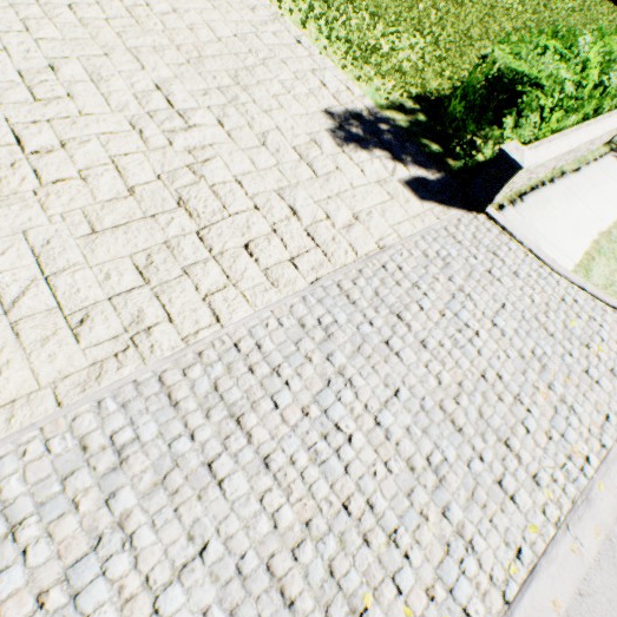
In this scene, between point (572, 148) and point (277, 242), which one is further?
point (572, 148)

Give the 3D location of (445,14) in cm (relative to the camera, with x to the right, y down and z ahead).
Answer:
(370, -796, 985)

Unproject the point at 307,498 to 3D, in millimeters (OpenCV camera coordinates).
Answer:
(-8, 1517, 3104)

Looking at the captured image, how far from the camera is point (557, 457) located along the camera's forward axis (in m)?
4.00

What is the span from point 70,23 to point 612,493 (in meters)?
9.06

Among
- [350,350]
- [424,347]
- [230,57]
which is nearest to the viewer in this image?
[350,350]

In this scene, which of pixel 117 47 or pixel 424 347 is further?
pixel 117 47

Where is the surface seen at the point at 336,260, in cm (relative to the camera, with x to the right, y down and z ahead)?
(34, -59, 452)

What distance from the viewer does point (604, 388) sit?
4.66 meters

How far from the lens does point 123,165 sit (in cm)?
431

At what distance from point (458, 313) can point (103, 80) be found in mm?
5524

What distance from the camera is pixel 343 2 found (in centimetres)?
839

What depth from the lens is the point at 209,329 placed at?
364 cm

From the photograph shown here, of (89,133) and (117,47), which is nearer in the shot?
(89,133)

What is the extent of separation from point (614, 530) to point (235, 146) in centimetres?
601

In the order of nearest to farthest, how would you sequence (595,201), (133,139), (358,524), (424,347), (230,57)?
(358,524) < (424,347) < (133,139) < (230,57) < (595,201)

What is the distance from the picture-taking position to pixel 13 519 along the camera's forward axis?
8.46 feet

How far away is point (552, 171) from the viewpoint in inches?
275

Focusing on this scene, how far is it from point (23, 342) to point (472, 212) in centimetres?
583

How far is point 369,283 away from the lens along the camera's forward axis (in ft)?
14.7

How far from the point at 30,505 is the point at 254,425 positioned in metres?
1.61

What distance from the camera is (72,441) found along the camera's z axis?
289 centimetres

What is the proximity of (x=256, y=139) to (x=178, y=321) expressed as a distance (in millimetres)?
3010
